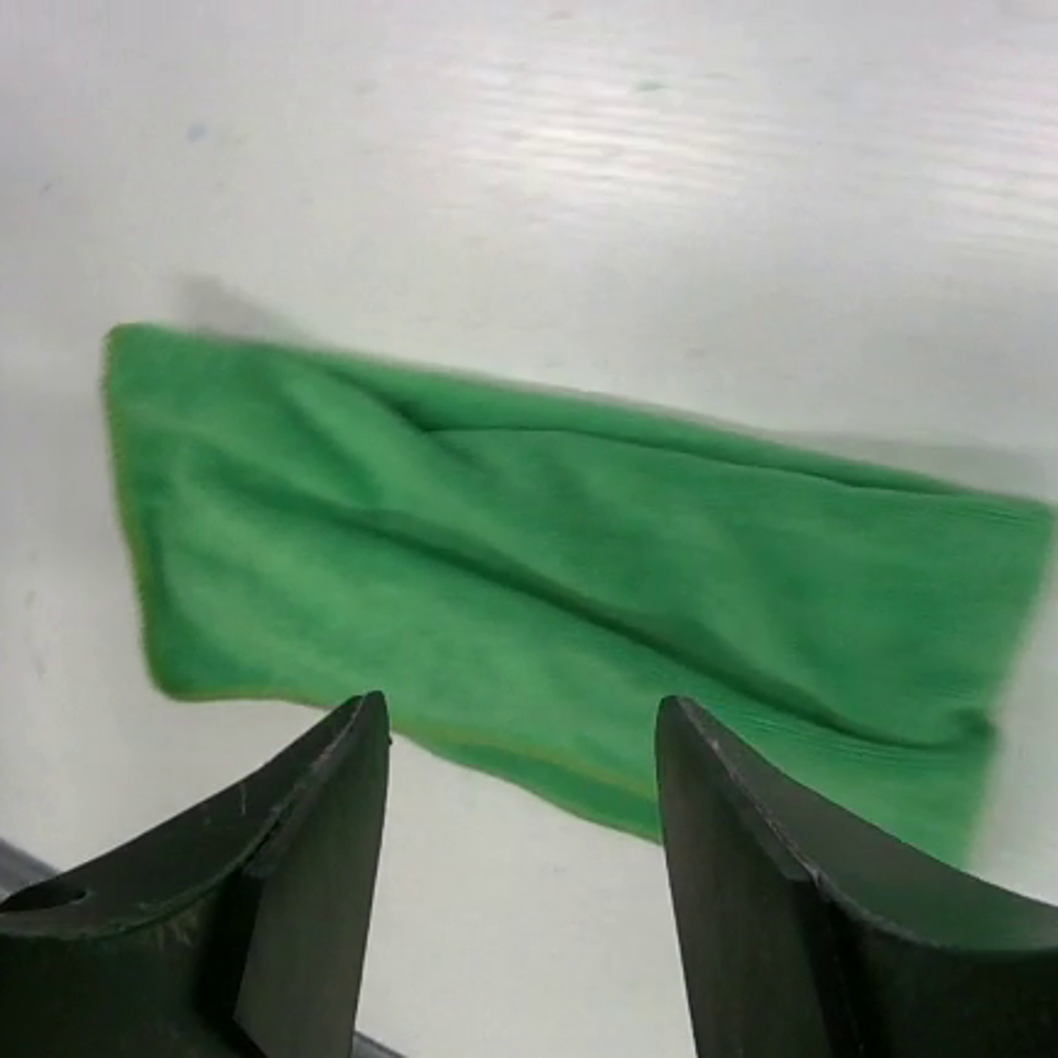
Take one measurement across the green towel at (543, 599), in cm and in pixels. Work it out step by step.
Real span ≈ 27.2 cm
Opposite edges: (121, 500), (991, 705)
Span in the image = √((991 − 121)² + (705 − 500)²) = 894 px
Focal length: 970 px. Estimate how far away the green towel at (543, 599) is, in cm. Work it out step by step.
Distance from the camera = focal length × real span ÷ span in the image = 970 × 27.2 ÷ 894 = 29.5 cm
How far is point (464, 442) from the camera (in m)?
0.288
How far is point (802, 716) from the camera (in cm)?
24.9
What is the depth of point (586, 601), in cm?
27.6
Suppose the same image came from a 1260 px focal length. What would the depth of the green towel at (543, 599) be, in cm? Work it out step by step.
Distance from the camera = focal length × real span ÷ span in the image = 1260 × 27.2 ÷ 894 = 38.3 cm
